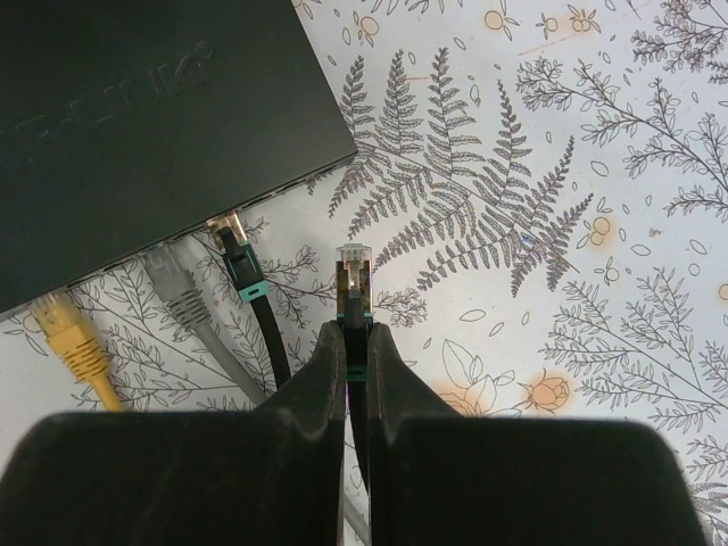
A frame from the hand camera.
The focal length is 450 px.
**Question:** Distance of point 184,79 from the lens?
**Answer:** about 15.7cm

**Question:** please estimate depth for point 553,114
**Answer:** about 20.3cm

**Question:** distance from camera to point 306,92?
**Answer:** about 16.3cm

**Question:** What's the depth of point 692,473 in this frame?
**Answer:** about 23.1cm

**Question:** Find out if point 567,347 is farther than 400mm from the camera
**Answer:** nope

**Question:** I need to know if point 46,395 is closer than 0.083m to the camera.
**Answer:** nope

